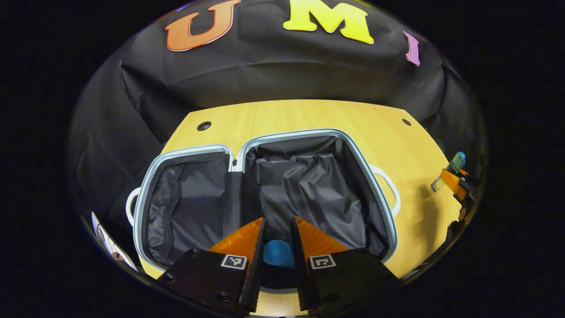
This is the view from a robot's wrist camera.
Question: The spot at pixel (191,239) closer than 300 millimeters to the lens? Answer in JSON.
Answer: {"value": true}

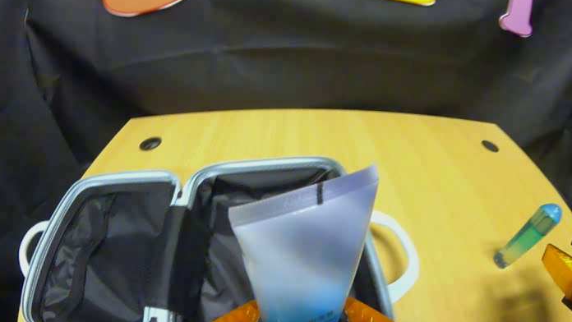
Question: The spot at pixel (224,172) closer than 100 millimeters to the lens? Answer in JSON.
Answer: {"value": false}

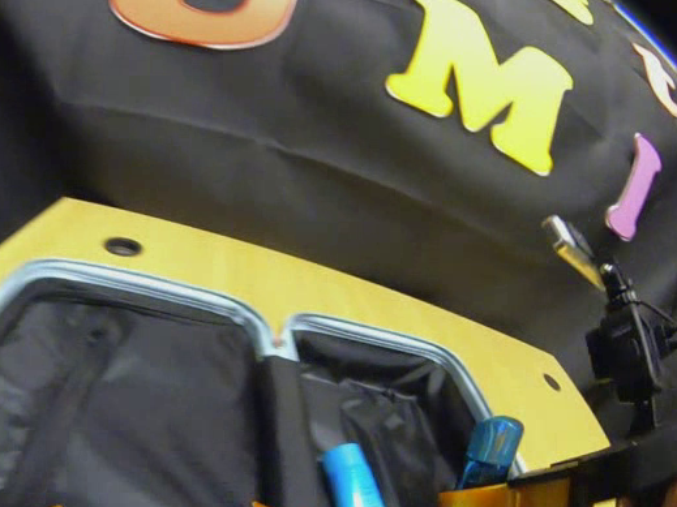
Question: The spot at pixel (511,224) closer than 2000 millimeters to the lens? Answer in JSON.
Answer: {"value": true}

